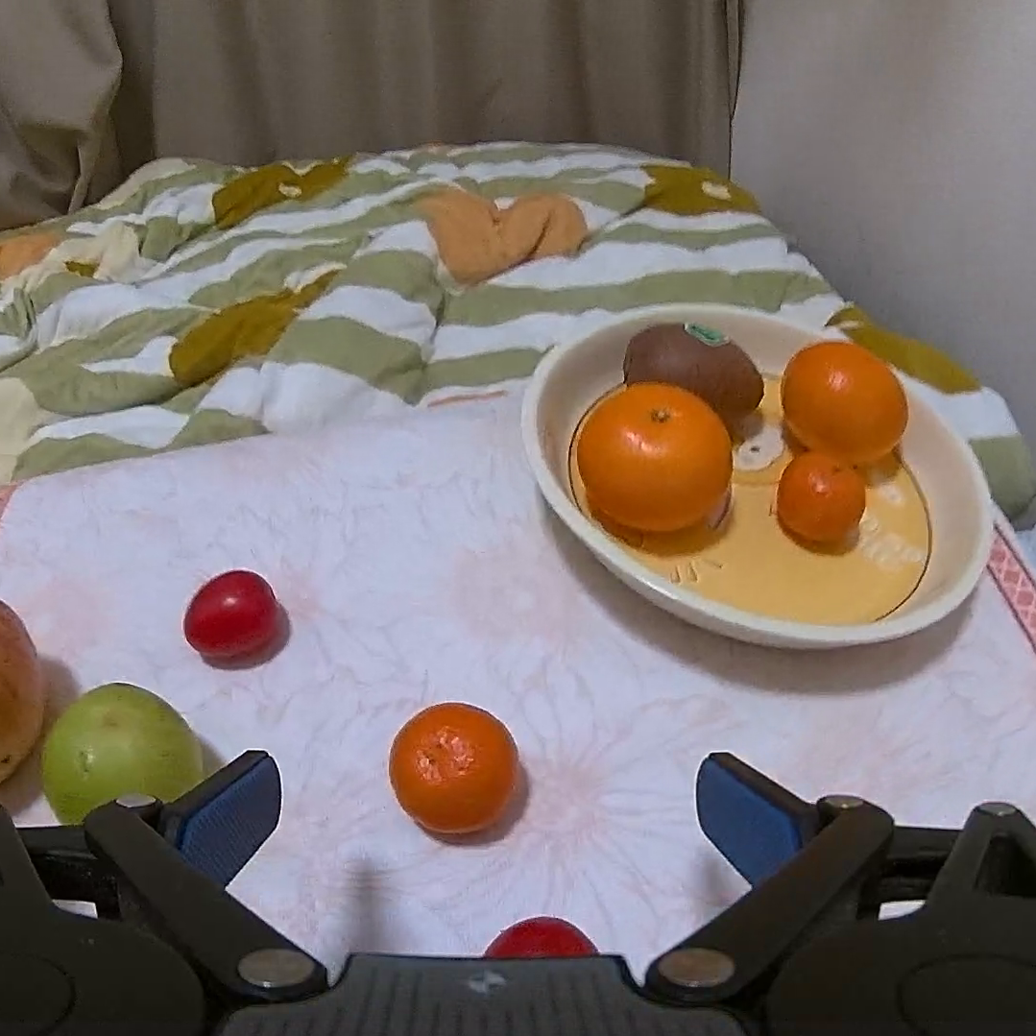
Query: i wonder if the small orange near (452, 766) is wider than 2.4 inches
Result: no
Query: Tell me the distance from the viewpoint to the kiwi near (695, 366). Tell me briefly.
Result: Maybe 11.1 inches.
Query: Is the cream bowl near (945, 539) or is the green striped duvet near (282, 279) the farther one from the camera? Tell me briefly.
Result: I'd go with the green striped duvet.
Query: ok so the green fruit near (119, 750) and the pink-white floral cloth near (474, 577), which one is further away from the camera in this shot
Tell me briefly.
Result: Probably the pink-white floral cloth.
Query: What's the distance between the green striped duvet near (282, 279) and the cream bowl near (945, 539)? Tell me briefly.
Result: They're about 29.8 inches apart.
